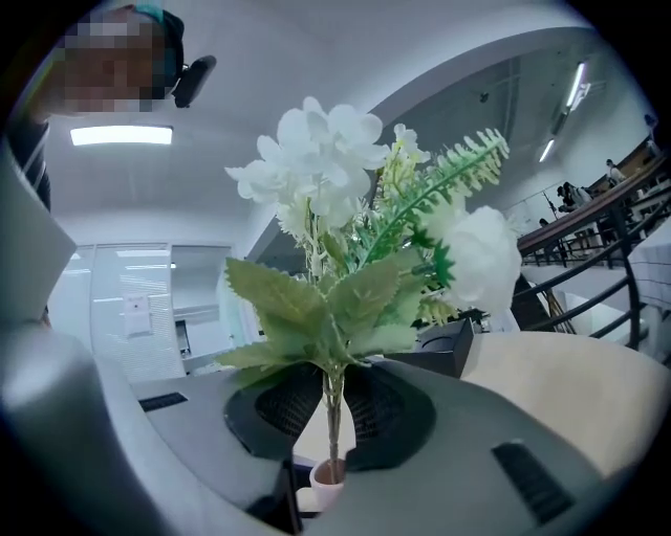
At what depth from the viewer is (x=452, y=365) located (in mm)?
272

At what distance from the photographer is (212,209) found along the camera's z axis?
75.63 inches

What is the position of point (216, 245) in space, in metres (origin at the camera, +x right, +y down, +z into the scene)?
(-1.661, -0.336, 1.879)

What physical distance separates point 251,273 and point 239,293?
12 mm

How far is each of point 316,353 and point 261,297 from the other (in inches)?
1.77

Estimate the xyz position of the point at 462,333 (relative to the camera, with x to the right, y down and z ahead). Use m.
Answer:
(0.345, 0.174, 0.345)

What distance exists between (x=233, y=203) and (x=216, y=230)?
520mm

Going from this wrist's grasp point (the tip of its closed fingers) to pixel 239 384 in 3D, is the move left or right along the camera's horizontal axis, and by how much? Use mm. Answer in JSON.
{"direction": "left", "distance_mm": 37}

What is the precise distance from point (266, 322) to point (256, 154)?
244.8cm

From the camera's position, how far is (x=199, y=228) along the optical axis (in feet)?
5.791

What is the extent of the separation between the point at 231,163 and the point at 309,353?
256.2cm

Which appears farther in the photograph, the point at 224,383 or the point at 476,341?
the point at 476,341

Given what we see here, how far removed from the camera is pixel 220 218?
2.005 metres

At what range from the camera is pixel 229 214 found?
82.55 inches

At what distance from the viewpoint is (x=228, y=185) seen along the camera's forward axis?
6.163 ft

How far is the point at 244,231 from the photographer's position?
224.1cm

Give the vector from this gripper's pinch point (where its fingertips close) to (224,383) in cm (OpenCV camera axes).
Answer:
(-4.4, -0.1, -5.3)

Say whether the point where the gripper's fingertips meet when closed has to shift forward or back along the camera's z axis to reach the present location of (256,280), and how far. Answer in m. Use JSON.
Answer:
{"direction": "back", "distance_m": 0.034}

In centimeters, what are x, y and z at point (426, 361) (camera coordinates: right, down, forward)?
(21.9, 22.5, 32.3)

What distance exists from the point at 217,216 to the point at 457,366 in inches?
112.04

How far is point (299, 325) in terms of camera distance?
3.23 inches

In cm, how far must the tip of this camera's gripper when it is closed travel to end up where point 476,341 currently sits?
53.8

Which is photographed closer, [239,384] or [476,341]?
[239,384]

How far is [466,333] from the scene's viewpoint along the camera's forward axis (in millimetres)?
362
